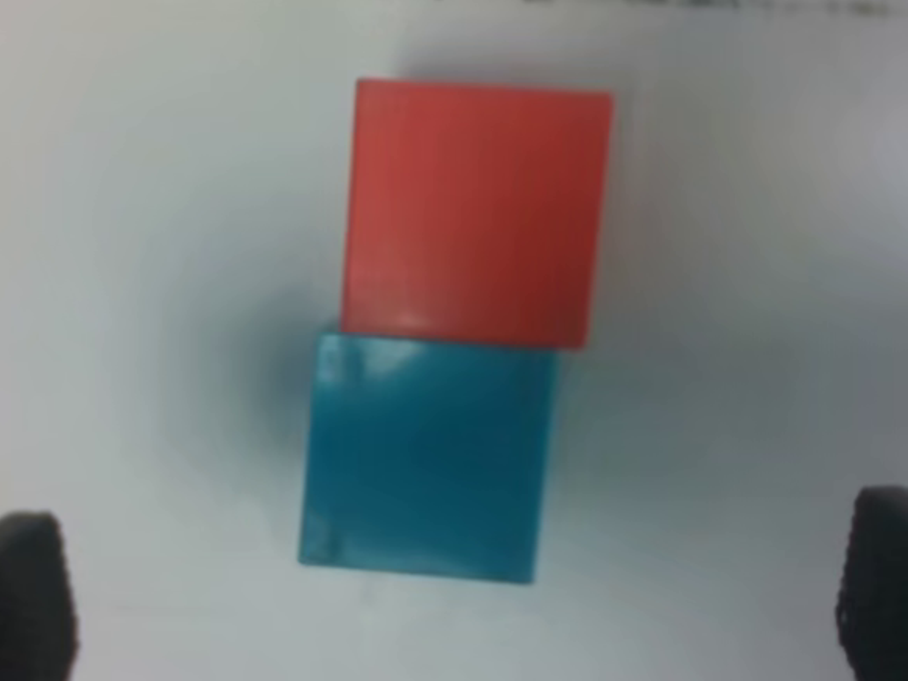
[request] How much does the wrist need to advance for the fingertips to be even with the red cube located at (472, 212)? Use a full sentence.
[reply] The axial distance from the jaws to the red cube located at (472, 212) is 58mm.
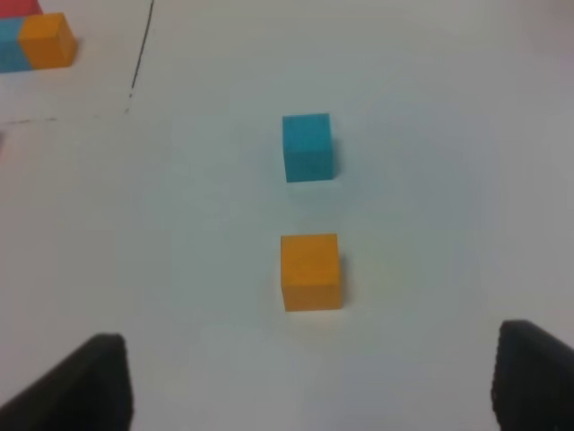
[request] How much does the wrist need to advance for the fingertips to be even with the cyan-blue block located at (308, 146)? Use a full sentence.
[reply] The axial distance from the jaws to the cyan-blue block located at (308, 146) is 323mm.
